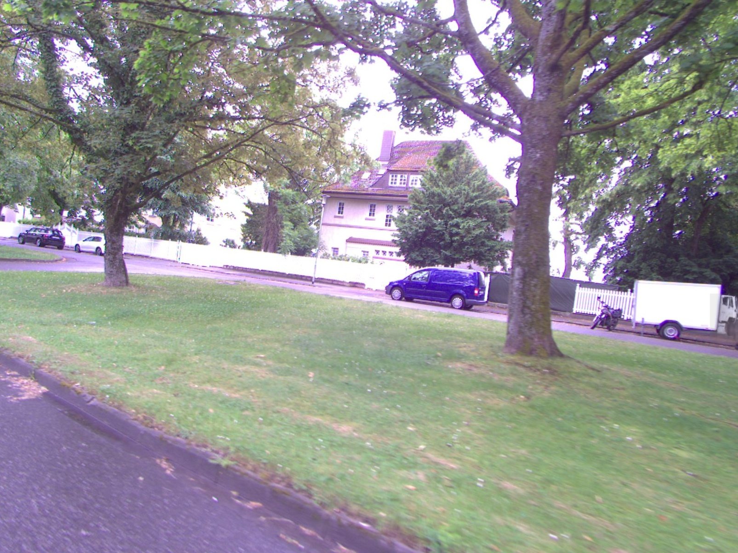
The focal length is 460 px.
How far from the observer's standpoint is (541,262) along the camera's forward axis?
7.24 metres

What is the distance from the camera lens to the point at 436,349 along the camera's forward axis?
7893 mm

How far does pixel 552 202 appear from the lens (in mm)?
7368

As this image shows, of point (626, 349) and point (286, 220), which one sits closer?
point (626, 349)

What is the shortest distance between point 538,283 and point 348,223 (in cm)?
3072

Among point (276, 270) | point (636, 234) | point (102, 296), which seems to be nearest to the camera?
point (102, 296)

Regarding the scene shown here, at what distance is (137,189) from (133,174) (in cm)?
161

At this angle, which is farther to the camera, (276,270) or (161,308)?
(276,270)

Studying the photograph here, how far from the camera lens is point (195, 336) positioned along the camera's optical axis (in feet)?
26.0

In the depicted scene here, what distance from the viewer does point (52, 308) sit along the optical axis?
9248 millimetres

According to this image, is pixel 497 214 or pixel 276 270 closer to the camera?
pixel 497 214

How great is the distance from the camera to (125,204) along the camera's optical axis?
41.6ft

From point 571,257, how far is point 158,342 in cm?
3990

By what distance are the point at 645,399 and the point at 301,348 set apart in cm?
494

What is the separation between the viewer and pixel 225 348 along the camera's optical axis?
6.98 m

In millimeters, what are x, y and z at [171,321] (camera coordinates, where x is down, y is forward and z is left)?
(896, 9297, 4059)

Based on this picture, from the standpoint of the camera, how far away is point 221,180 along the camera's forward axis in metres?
18.6

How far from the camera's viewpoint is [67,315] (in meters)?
8.76

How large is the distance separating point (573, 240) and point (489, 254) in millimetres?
20382

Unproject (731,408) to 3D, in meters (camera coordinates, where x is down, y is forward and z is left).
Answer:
(1.68, 6.02, -4.78)

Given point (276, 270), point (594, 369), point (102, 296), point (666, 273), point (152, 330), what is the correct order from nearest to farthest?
point (594, 369) < point (152, 330) < point (102, 296) < point (666, 273) < point (276, 270)

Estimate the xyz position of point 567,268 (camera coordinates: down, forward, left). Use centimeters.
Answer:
(-65, 4058, -1752)

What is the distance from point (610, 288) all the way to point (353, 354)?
19336 mm
